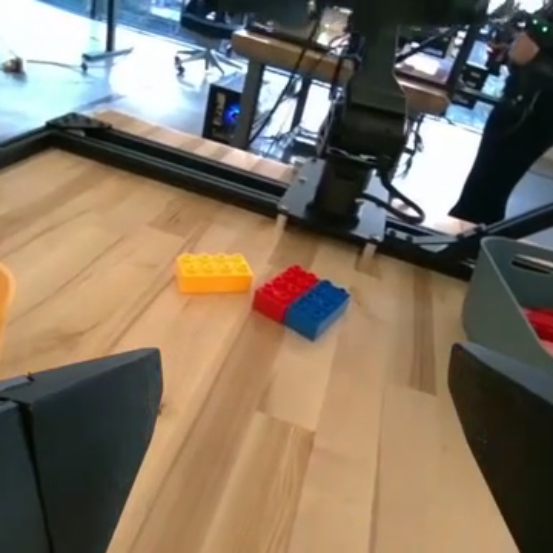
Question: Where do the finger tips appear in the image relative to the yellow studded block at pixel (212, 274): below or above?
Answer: below

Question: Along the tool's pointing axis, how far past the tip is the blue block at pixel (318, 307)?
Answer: about 299 mm

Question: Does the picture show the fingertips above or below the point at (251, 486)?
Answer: above

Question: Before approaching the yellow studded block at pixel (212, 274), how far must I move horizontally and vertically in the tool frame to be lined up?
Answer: left 53 mm, down 88 mm

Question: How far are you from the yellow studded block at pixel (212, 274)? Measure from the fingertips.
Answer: about 333 mm

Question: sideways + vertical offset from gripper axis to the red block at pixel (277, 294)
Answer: right 4 mm, down 103 mm

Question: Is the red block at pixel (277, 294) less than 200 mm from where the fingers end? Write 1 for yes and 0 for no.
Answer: 0

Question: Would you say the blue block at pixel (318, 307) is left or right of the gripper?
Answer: right

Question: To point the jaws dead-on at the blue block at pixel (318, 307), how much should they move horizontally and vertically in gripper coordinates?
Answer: right 39 mm, down 113 mm

